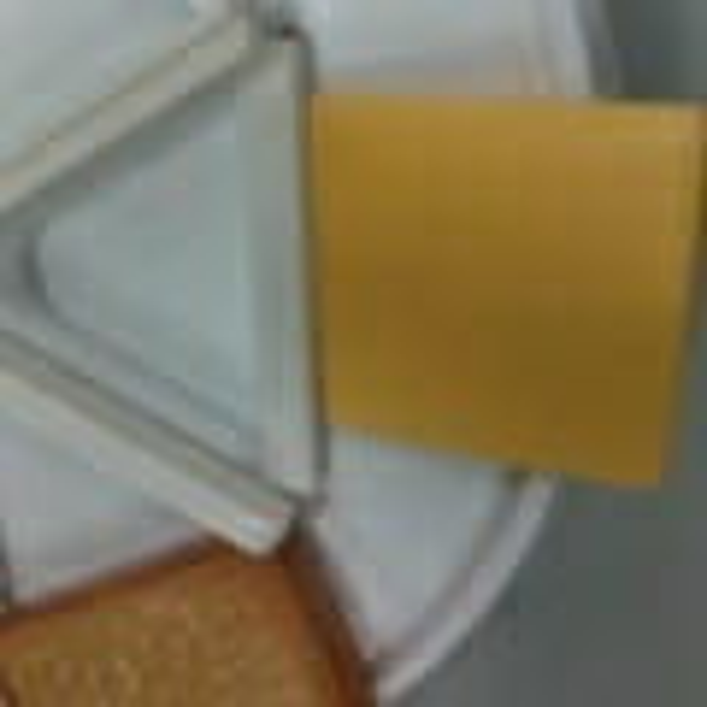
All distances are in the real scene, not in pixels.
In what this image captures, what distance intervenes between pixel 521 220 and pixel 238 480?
7.3 centimetres

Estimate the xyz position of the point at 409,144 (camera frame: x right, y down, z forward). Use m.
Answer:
(0.004, -0.039, 0.147)

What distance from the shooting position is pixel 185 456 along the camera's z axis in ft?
0.57

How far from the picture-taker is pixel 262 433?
6.86 inches

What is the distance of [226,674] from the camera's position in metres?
0.19

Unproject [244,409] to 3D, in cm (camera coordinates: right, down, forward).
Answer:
(-2.7, 0.6, 17.7)

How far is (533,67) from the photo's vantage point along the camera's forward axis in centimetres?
14.1

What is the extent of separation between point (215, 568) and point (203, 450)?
25mm

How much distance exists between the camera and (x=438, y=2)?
143mm

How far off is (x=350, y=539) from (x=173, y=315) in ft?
0.19

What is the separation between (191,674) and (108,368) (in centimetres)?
6.7

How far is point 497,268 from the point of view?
0.15 m

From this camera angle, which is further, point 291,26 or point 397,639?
point 397,639

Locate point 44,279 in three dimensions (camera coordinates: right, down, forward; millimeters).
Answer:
(-66, -20, 176)

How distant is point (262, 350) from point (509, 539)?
2.35 inches

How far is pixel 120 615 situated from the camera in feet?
0.63

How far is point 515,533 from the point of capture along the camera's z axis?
0.563 ft

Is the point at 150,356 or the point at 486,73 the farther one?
the point at 150,356

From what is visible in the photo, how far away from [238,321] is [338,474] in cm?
3.8

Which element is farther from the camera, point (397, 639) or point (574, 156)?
point (397, 639)

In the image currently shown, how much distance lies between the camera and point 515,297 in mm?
151
